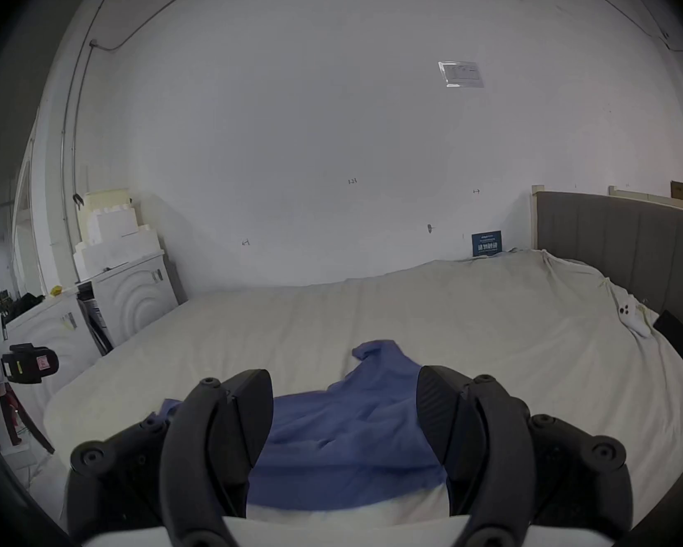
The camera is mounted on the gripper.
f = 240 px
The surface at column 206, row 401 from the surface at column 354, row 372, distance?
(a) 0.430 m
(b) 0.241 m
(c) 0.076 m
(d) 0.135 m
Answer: (a)
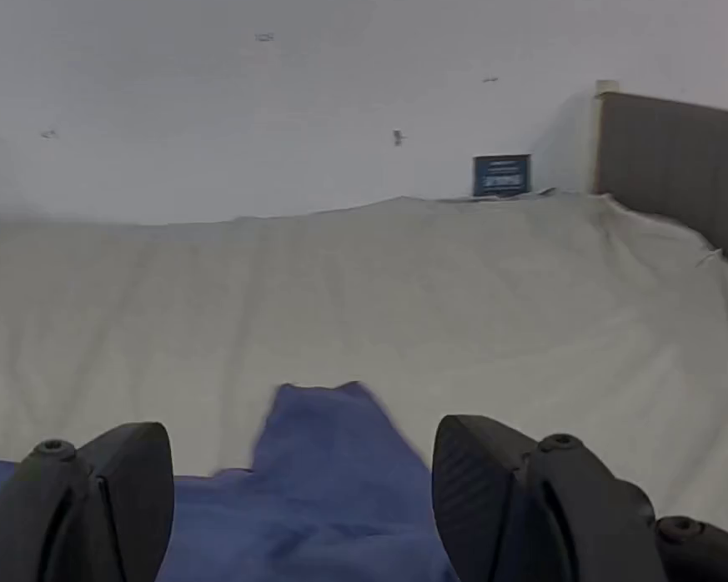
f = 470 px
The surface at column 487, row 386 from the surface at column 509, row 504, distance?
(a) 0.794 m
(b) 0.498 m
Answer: (b)
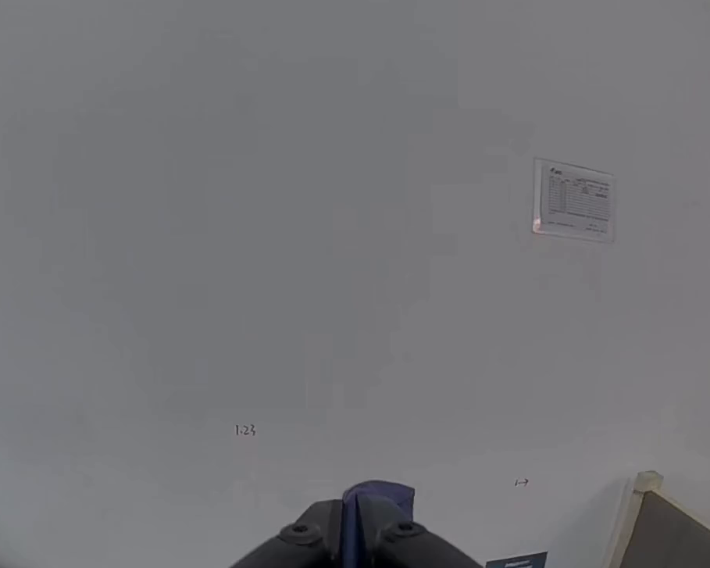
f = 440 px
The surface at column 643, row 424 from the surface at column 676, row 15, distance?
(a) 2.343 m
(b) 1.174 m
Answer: (b)
